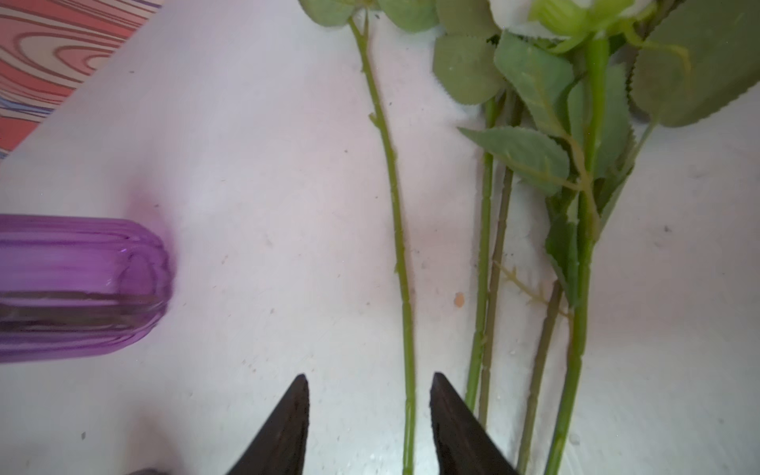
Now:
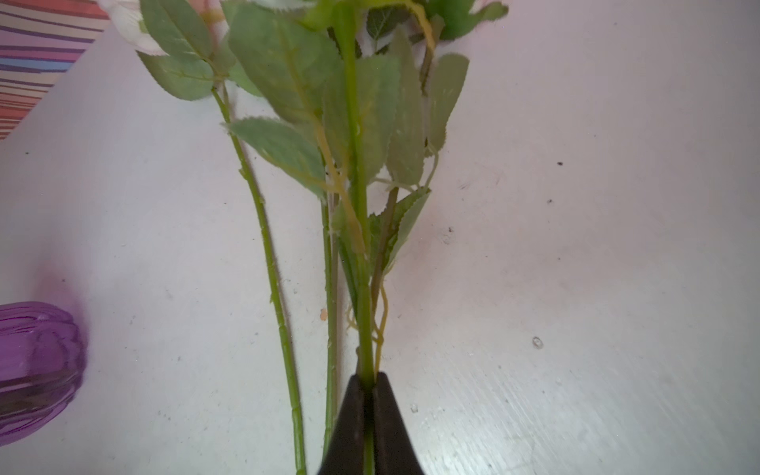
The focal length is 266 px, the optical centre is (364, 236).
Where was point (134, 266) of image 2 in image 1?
[232, 204]
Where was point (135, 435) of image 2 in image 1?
[215, 377]
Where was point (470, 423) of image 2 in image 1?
out of view
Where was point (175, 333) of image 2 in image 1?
[271, 283]
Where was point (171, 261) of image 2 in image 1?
[274, 205]
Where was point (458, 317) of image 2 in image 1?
[663, 345]
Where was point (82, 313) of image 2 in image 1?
[172, 242]
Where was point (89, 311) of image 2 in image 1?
[180, 241]
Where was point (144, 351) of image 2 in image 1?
[234, 295]
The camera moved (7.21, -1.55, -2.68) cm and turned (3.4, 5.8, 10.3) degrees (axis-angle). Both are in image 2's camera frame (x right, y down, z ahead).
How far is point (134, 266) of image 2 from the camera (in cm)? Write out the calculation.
Same point in image 1: (232, 204)
Lens distortion: small
Corrected for the turn = (232, 204) rotated by (-3.4, -5.8, -10.3) degrees = (195, 246)
Parallax in x = 195 - 134 = 61 px
Pixels from centre = 195 - 364 = -169 px
Depth = (focal length · move right - pixels from centre · move ahead) / parallax = (266 · 7.21 - (-169) · (-2.68)) / 61 = (1917.86 - 452.92) / 61 = 1464.94 / 61 = 24.0 cm
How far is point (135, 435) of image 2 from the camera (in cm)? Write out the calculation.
Same point in image 1: (215, 377)
Lens distortion: small, but non-square pixels can throw off triangulation
Estimated depth ≈ 21.7 cm
